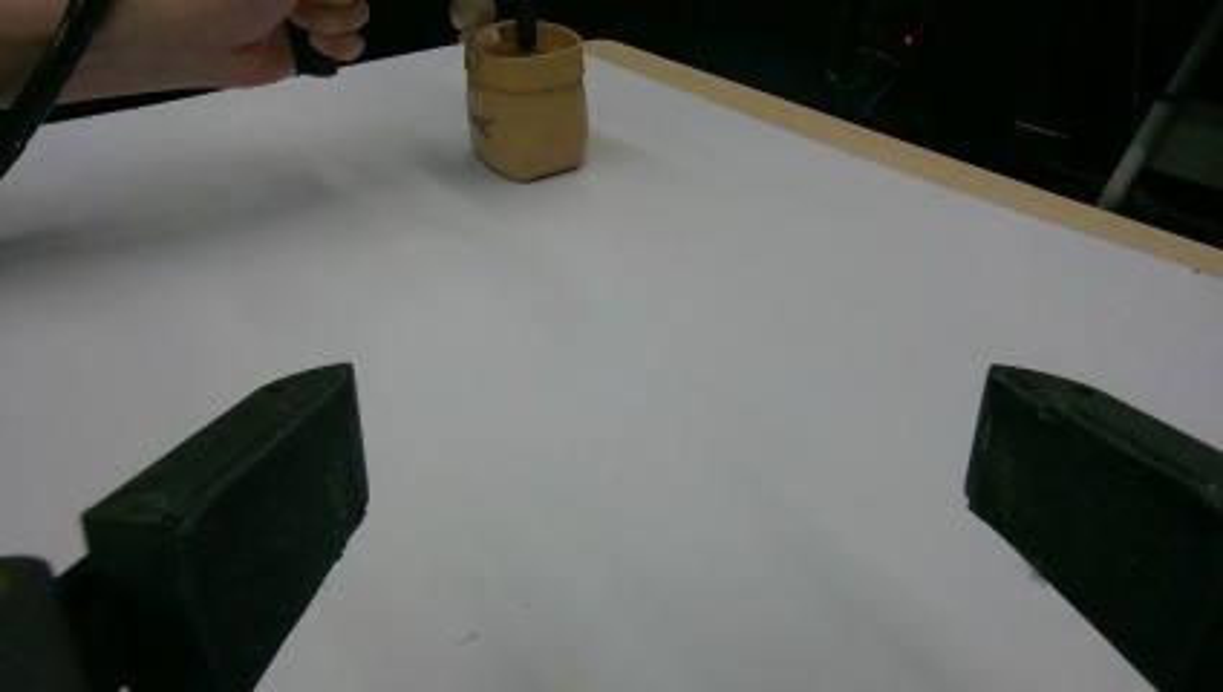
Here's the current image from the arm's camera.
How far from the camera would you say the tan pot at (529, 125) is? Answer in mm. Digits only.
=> 375
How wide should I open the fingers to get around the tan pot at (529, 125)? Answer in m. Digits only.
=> 0.070
